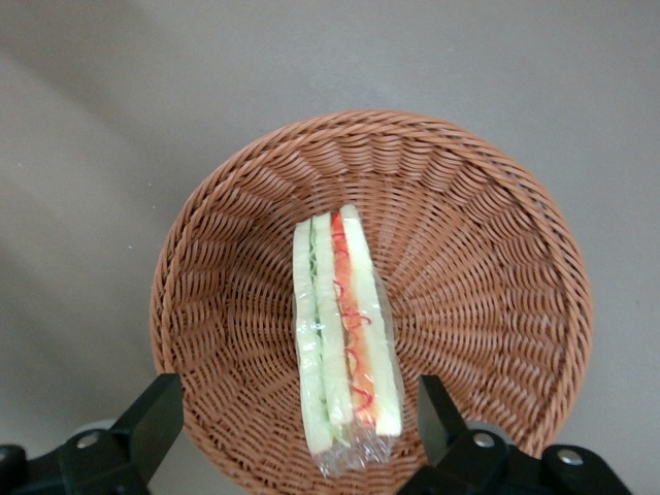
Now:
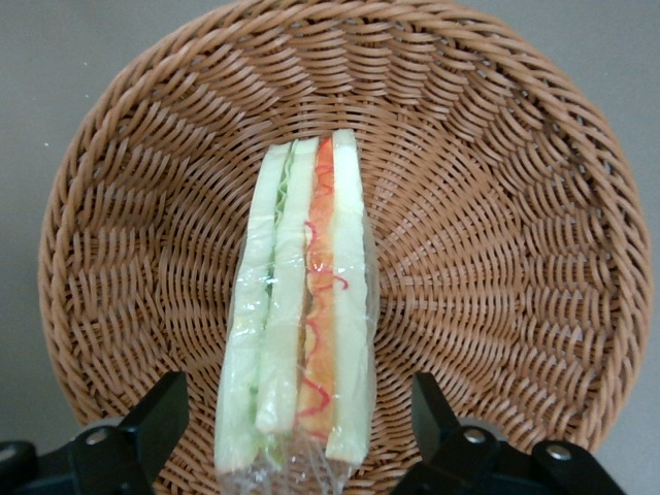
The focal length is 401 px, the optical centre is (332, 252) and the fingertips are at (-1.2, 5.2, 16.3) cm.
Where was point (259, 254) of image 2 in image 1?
[307, 309]
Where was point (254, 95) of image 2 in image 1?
[278, 189]
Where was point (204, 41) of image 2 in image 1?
[243, 169]
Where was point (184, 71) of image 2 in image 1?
[231, 189]
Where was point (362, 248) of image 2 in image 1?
[376, 293]
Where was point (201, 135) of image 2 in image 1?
[244, 223]
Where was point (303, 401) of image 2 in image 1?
[356, 402]
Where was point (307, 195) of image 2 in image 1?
[331, 260]
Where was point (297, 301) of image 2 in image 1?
[339, 338]
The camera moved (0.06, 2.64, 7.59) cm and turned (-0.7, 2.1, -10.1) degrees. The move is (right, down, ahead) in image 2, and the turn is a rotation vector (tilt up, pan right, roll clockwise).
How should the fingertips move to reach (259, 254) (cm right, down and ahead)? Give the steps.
Match in image 1: (307, 309)
Lens distortion: small
Corrected for the turn = (307, 309) rotated by (0.7, -2.1, 10.1) degrees = (283, 298)
Shift in y = 298 − 254 = 44 px
Pixels from centre = 298 − 252 = 46 px
Depth = (focal length × move down − pixels from centre × move ahead) / shift = (401 × 2.64 − 46 × 7.59) / 44 = (1058.64 − 349.14) / 44 = 709.5 / 44 = 16.1 cm
Right of the camera = (x − centre x) × depth / focal length = (259 − 332) × 16.1 / 401 = -2.9 cm
Down from the camera = (y − centre y) × depth / focal length = (254 − 252) × 16.1 / 401 = 0.1 cm
From the fingertips = (right, down, depth) − fingertips = (-2.9, 0.1, 16.1) − (-1.2, 5.2, 16.3) = (-1.7, -5.1, -0.2) cm
Would the fingertips close on that exact spot? no
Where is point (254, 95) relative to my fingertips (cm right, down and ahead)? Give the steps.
Match in image 1: (278, 189)
Lens distortion: small
Corrected for the turn = (278, 189) rotated by (0.7, -2.1, 10.1) degrees = (275, 174)
Shift in y = 174 − 95 = 79 px
Pixels from centre = 174 − 252 = -78 px
Depth = (focal length × move down − pixels from centre × move ahead) / shift = (401 × 2.64 − (-78) × 7.59) / 79 = (1058.64 − (-592.02)) / 79 = 1650.66 / 79 = 20.9 cm
Right of the camera = (x − centre x) × depth / focal length = (254 − 332) × 20.9 / 401 = -4.1 cm
Down from the camera = (y − centre y) × depth / focal length = (95 − 252) × 20.9 / 401 = -8.2 cm
From the fingertips = (right, down, depth) − fingertips = (-4.1, -8.2, 20.9) − (-1.2, 5.2, 16.3) = (-2.9, -13.4, 4.6) cm
Would the fingertips close on that exact spot? no
